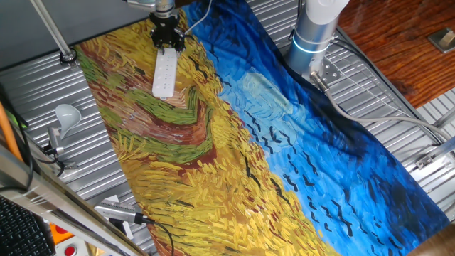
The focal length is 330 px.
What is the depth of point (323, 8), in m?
0.92
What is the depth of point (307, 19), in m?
0.98
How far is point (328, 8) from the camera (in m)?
0.92
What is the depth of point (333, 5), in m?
0.90
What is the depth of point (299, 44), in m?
1.08
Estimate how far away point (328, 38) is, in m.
1.04
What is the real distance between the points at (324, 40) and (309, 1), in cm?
15.9
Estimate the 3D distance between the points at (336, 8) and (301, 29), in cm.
14.3
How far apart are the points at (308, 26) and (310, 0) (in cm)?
9.9
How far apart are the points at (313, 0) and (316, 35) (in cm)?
13.0
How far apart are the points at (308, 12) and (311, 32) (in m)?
0.07
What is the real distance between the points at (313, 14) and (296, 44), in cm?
15.0
